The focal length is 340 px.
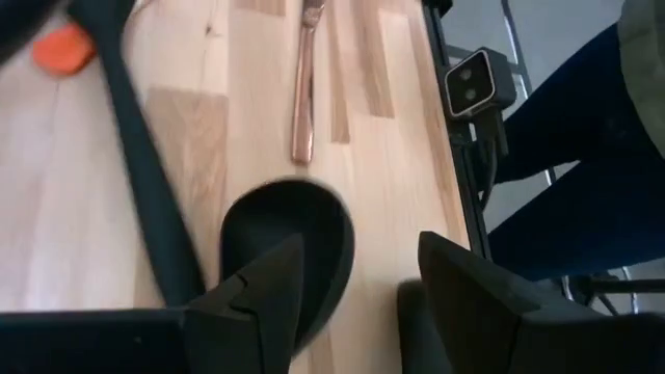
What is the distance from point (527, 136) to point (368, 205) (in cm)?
51.2

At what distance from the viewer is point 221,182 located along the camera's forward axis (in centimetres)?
20.5

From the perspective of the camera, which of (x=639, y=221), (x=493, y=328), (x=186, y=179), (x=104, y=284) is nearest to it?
(x=493, y=328)

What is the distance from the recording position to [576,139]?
21.33 inches

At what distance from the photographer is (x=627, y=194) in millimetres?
456

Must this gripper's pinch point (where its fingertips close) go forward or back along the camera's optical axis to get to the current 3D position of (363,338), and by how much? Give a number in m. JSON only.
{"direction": "forward", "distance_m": 0.103}

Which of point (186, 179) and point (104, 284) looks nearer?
point (104, 284)

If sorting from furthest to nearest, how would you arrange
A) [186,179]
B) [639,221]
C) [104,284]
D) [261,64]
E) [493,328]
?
[639,221]
[261,64]
[186,179]
[104,284]
[493,328]

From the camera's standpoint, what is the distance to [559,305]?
0.061m

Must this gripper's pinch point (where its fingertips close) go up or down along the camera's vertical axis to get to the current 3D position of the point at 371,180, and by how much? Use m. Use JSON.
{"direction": "up", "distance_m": 0.027}

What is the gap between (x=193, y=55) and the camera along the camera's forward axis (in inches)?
8.68

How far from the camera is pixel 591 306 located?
4.237 ft

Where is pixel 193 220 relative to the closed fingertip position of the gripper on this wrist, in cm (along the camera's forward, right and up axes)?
(8.2, -9.1, 0.2)

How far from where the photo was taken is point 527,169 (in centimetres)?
66.1

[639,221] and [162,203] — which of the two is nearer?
[162,203]

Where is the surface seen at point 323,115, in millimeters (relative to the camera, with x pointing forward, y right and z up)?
(248, -8, 55)

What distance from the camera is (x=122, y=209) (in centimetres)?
17.9

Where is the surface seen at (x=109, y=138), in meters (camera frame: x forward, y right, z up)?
(0.186, -0.126, 0.029)

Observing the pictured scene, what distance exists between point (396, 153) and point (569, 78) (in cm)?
44.5

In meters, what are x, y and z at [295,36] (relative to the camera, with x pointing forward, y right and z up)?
(0.259, -0.030, 0.119)

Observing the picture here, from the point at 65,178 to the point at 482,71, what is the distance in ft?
0.932

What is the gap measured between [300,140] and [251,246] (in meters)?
0.087

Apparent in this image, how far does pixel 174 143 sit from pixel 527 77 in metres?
1.750

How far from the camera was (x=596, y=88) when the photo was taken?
1.593 ft

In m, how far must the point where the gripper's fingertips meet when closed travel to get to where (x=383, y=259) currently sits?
0.131

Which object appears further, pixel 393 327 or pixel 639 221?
pixel 639 221

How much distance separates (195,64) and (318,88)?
3.39 inches
